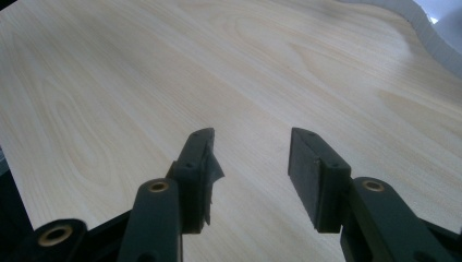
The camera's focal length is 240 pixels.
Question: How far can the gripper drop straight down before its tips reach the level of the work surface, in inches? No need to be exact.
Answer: about 2 inches

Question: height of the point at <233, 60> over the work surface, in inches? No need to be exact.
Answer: about 0 inches

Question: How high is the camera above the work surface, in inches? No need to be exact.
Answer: about 6 inches

